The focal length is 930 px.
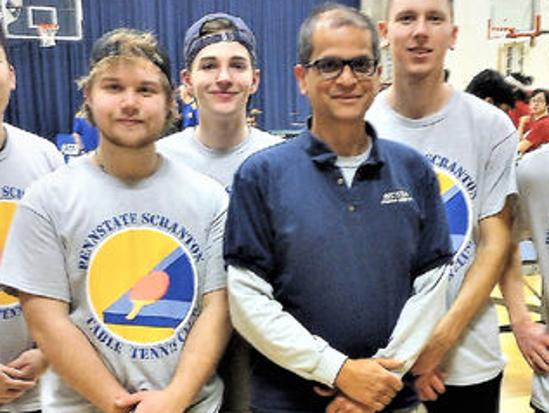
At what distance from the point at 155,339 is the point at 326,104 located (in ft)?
2.25

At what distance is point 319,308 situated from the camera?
7.06ft

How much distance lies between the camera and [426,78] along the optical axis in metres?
2.51

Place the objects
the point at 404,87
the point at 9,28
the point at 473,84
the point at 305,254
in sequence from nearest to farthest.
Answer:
the point at 305,254
the point at 404,87
the point at 473,84
the point at 9,28

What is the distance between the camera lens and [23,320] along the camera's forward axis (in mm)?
2545

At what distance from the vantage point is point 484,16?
13119 mm

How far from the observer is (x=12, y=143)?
2.64 meters

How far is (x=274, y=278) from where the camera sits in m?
2.18

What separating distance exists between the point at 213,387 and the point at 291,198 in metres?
0.52

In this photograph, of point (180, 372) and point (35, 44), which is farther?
point (35, 44)

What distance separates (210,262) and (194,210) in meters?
0.13

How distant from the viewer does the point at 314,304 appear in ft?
7.07

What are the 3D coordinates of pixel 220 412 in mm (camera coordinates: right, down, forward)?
(-141, 538, 2415)

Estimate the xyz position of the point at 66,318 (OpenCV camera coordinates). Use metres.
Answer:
(-0.48, 0.26, 2.20)

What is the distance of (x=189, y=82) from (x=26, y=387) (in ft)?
3.16

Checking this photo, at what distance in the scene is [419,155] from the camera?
2.30 m

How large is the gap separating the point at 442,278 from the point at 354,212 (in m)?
0.28

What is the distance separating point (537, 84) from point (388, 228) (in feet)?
34.1

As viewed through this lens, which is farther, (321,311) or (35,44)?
(35,44)

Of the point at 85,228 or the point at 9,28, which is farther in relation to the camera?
the point at 9,28

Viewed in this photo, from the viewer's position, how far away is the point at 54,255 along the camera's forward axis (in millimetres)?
2196

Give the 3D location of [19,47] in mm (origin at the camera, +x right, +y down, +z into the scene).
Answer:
(-4438, -2741, 17368)

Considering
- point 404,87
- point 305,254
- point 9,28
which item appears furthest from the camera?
point 9,28
